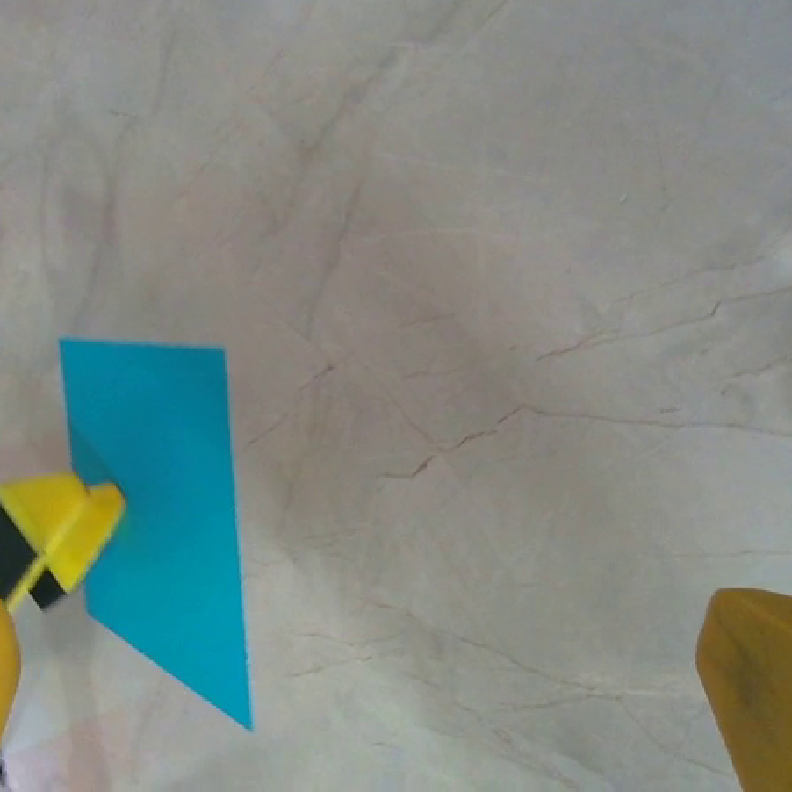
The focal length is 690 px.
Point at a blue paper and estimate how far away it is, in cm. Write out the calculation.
Location: (148, 404)
Edges: (142, 344), (165, 670)
Size in pixels = √((165 - 142)² + (670 - 344)²) = 327 px
True size ≈ 18.9 cm
Depth = focal length × true size / size in pixels = 690 × 18.9 / 327 = 39.9 cm
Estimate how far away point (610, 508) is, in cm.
18.9
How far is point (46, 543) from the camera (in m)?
0.288
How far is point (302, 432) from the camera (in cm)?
28.1
